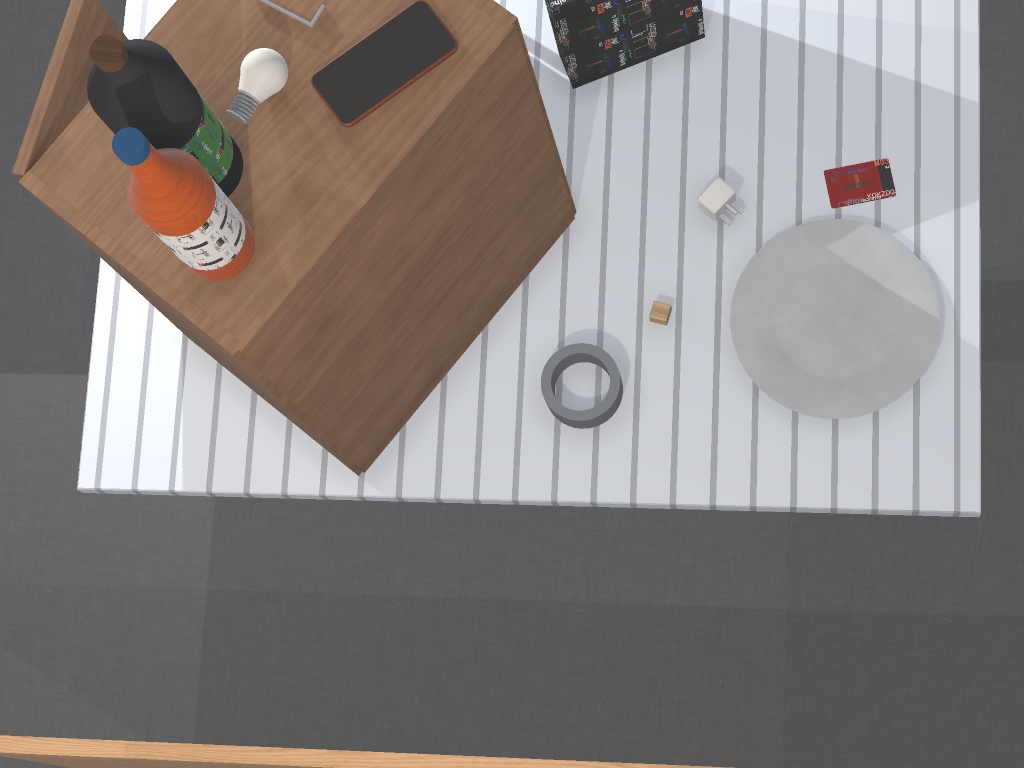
Q: Quick check: how far is the phone at pixel [384, 63] from the spot at pixel [840, 167]? Roughly is fine.
A: 81 centimetres
Q: Depth-wise, the phone at pixel [384, 63] or the charger at pixel [718, 201]: which comes first?
A: The phone
Q: what depth is the block at pixel [660, 313] at
Roughly is fine.
A: 264 centimetres
Q: What's the z-distance of the bottle at pixel [185, 207] from the camera? Roughly is fine.
A: 189 centimetres
Q: how far between the block at pixel [660, 313] and the bottle at pixel [185, 207]
Roughly is fine.
A: 91 centimetres
Q: How long would a straight line from the spot at pixel [734, 139] to the charger at pixel [718, 201] be? Roughly is fine.
A: 11 centimetres
Q: Please compare the spot at pixel [822, 341] and the spot at pixel [850, 521] and say which is nearer to the camera.
A: The spot at pixel [822, 341]
